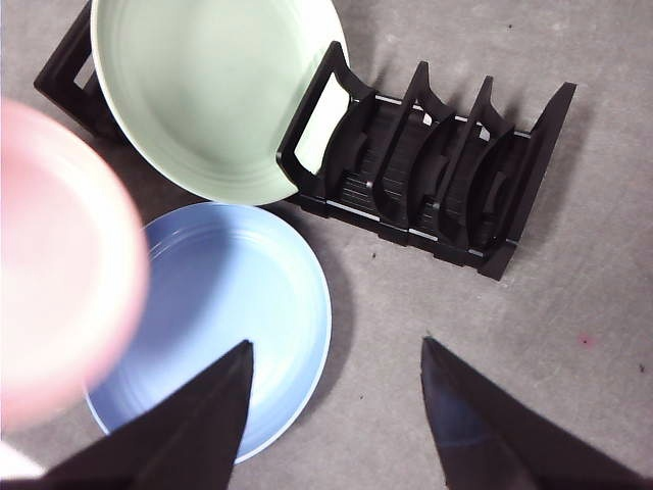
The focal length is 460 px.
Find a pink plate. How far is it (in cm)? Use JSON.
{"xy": [73, 239], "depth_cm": 30.3}
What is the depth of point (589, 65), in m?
0.386
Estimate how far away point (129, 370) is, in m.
0.357
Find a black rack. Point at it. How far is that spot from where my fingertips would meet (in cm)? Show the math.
Where the fingertips would meet: at (338, 354), depth ≈ 12.3 cm
Black rack: at (443, 183), depth ≈ 29.3 cm
Forward = object depth − fingertip depth = 29.3 − 12.3 = 17.0 cm
Right of the fingertips ≈ 6.8 cm
Down from the fingertips ≈ -6.8 cm
Straight-line distance = √(forward² + right² + down²) = √(17.0² + 6.8² + (-6.8)²) = 19.5 cm
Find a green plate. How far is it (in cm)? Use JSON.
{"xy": [205, 79], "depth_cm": 34.3}
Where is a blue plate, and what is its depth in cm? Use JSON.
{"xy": [237, 276], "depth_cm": 37.4}
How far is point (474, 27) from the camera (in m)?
0.420
